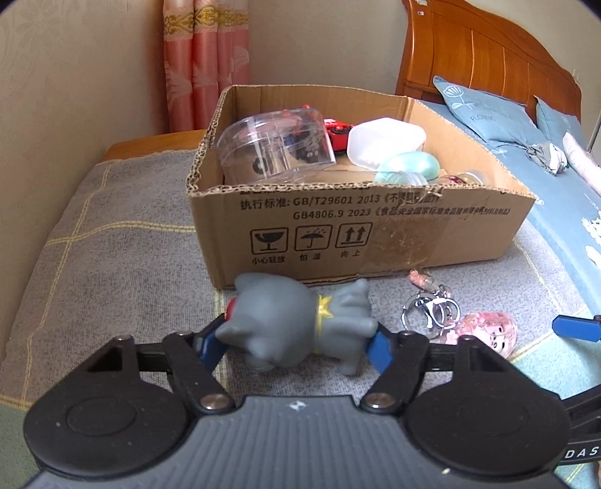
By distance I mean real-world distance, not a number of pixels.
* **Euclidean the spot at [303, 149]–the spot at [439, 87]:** 1214 mm
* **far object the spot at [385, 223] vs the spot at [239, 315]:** The spot at [385, 223]
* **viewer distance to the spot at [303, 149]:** 168 mm
